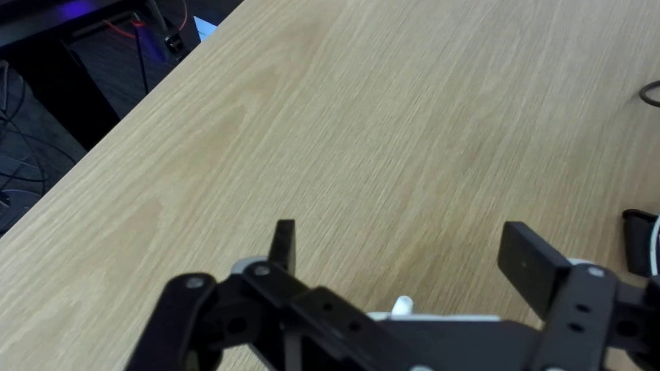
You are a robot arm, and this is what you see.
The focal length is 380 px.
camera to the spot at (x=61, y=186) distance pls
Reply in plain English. It's roughly 0.336 metres from the lens.
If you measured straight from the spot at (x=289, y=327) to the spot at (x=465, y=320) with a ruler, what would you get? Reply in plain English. Around 0.045 metres.
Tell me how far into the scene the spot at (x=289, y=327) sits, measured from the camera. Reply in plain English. Its depth is about 0.095 metres.
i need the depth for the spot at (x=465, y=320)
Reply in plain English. Somewhere near 0.096 metres.
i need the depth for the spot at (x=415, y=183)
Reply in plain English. Looks like 0.363 metres.
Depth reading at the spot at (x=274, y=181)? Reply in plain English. 0.352 metres from the camera.
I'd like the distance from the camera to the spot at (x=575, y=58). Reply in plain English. Close to 0.455 metres.
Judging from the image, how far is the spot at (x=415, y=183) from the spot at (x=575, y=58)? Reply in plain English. Just about 0.276 metres.
